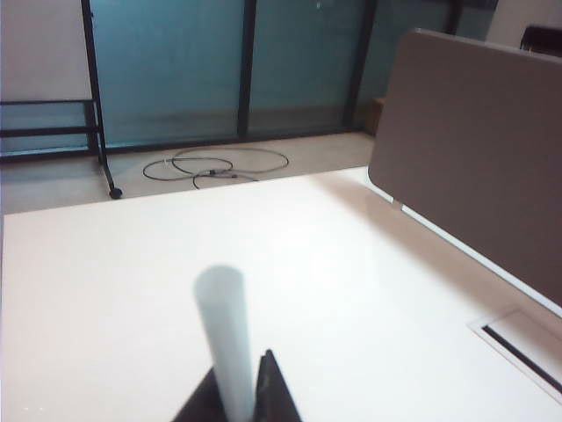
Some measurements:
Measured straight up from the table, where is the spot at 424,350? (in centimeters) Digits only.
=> 0.0
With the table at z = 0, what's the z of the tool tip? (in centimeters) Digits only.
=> 30.0
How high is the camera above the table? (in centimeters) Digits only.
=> 37.9
